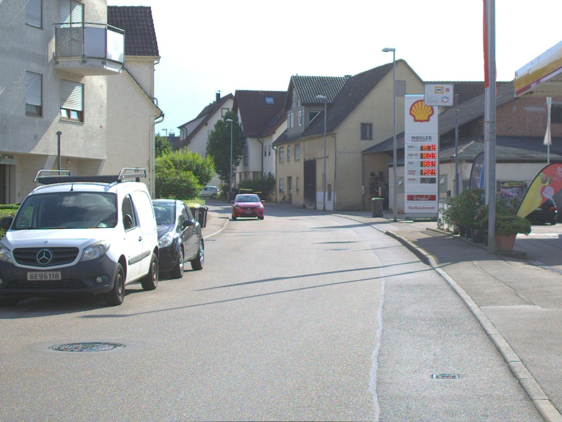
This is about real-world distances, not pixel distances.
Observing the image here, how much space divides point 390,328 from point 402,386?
4.17 m

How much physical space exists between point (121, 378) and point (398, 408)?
8.52 feet

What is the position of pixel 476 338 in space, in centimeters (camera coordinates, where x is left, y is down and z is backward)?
(-209, 136, -1290)

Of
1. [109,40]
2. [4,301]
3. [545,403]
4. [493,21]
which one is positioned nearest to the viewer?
[545,403]

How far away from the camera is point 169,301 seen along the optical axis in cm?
1770

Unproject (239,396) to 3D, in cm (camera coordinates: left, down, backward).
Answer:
(32, 141, -918)

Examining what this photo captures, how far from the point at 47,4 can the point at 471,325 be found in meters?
27.2

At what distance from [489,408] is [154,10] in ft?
165

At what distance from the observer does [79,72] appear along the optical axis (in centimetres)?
4014

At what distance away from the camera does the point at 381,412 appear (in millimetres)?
8678

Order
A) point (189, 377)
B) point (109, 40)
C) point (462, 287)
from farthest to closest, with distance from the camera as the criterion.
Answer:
point (109, 40), point (462, 287), point (189, 377)

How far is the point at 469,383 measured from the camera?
1002cm

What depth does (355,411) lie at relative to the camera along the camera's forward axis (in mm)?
8611

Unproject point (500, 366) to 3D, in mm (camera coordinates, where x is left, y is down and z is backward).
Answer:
(-1967, 1391, -10825)

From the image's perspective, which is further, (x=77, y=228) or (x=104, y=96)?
(x=104, y=96)

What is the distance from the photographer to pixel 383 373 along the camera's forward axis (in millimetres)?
10288

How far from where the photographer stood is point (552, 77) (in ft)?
117

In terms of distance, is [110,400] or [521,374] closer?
[110,400]

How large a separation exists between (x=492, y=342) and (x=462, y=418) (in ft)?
14.3

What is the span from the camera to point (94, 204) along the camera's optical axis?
1793 centimetres

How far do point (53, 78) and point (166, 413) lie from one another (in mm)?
31598

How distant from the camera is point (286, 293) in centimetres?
1897
